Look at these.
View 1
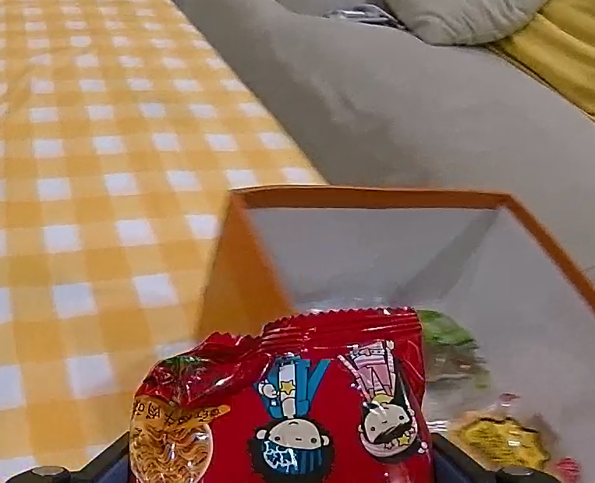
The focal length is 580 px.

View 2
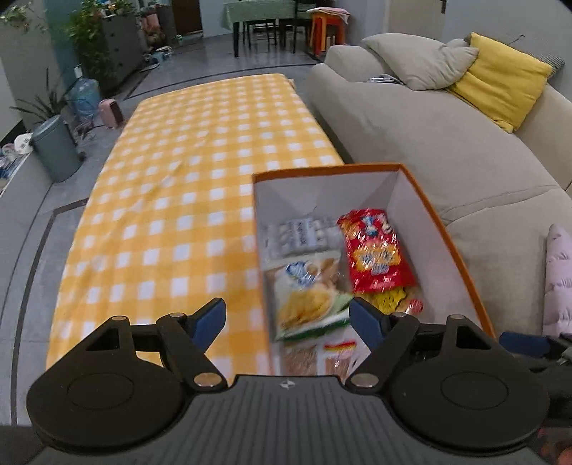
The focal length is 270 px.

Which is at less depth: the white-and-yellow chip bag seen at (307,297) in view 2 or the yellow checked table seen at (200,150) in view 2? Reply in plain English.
Measured from the camera, the closer of the white-and-yellow chip bag seen at (307,297) in view 2 and the yellow checked table seen at (200,150) in view 2 is the white-and-yellow chip bag.
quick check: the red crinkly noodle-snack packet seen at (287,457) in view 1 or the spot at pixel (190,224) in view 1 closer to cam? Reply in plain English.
Between the red crinkly noodle-snack packet seen at (287,457) in view 1 and the spot at pixel (190,224) in view 1, the one more in the foreground is the red crinkly noodle-snack packet seen at (287,457) in view 1.
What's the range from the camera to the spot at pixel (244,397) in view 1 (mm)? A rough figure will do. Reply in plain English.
The estimated depth of the spot at pixel (244,397) in view 1 from the camera is 121 millimeters.
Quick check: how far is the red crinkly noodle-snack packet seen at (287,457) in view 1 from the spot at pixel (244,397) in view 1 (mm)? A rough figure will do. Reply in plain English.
Going straight from the red crinkly noodle-snack packet seen at (287,457) in view 1 to the spot at pixel (244,397) in view 1 covers 17 millimeters.
